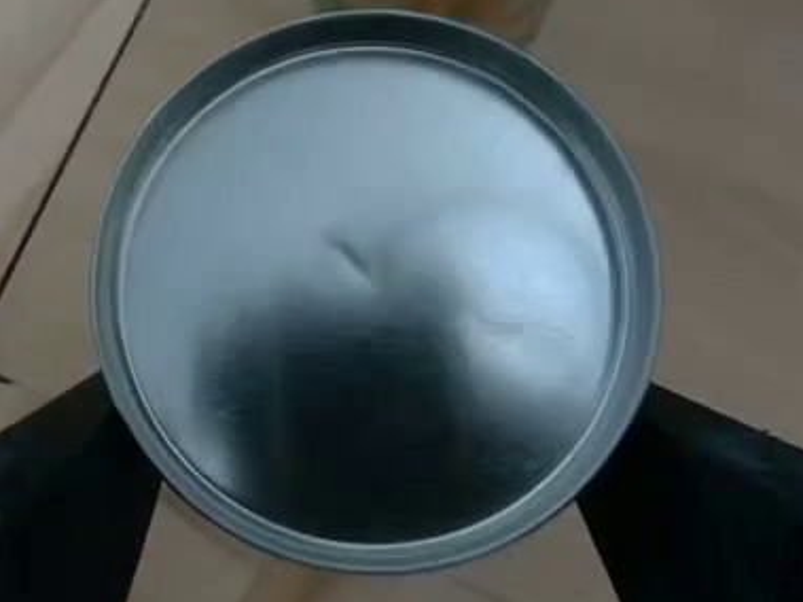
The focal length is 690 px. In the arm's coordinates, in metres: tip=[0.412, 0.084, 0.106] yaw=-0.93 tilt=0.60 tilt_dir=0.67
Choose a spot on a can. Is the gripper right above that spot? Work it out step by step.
Can: pixel (376, 274)
Where the gripper would land: (370, 389)
Error right in the image ≈ 0.000 m
Error up in the image ≈ 0.011 m
Image right, in the arm's axes = (cos(yaw), sin(yaw)) = (cos(-0.93), sin(-0.93)) = (0.598, -0.802)
Image up, in the arm's axes = (-sin(yaw), cos(yaw)) = (0.802, 0.598)
Move = error right × image right + error up × image up = 0.000 × (0.598, -0.802) + 0.011 × (0.802, 0.598) = (0.009, 0.007) m
Goal = tip + move = (0.412, 0.084) + (0.009, 0.007) = (0.421, 0.091) m
Distance to move = √(0.009² + 0.007²) = 0.011 m
Lined up (within 0.02 m)? 0.011 < 0.02, so yes
